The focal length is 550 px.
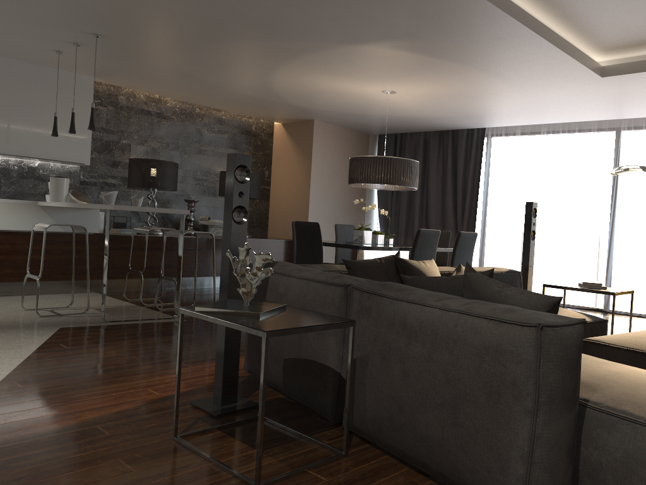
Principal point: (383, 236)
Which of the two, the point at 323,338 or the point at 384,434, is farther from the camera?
the point at 323,338

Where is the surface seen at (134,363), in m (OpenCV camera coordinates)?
(-1.57, 0.79, 3.49)

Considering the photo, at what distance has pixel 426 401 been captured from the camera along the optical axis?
6.73 ft

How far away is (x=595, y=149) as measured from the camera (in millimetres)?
7590

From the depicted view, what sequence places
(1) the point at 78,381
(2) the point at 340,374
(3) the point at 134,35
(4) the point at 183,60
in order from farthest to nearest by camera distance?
(4) the point at 183,60, (3) the point at 134,35, (1) the point at 78,381, (2) the point at 340,374

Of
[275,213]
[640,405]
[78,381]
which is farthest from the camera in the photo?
[275,213]

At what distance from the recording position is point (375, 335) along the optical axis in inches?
92.0

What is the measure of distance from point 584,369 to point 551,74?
3.75 m

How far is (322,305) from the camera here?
2693mm

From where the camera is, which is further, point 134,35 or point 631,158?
point 631,158

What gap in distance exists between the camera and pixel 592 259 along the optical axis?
759 centimetres

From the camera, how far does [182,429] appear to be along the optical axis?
247 centimetres

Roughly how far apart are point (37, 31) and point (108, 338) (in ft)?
9.51

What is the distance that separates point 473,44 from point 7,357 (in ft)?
13.2

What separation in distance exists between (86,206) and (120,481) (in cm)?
369

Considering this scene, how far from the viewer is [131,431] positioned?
2403 millimetres

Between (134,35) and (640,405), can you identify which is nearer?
(640,405)

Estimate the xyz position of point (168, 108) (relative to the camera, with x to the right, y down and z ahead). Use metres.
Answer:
(-2.95, -1.76, 7.58)

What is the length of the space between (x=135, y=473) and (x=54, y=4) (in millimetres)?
3820

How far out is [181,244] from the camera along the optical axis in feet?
16.6

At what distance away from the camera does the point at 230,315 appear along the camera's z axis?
221cm

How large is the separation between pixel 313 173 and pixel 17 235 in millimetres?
3881

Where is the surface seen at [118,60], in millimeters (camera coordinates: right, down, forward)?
(-2748, -1820, 5742)
